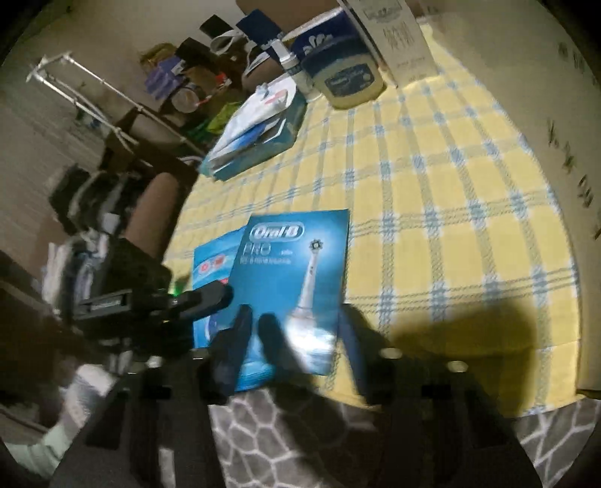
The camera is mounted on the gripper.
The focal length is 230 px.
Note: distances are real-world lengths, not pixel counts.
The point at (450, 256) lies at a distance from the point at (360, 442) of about eleven centimetres.
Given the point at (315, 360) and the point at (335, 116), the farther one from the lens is the point at (335, 116).
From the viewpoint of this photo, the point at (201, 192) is thirty-seven centimetres away.
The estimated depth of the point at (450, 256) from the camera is ten centimetres.
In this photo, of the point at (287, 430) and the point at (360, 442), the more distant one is the point at (287, 430).
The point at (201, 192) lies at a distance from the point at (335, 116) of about twenty-six centimetres.
